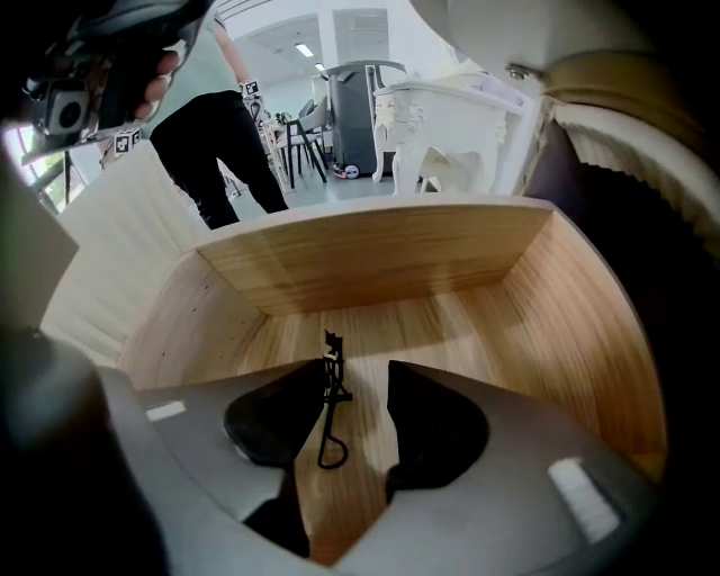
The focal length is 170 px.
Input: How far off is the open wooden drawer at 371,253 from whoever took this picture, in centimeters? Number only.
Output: 11.5
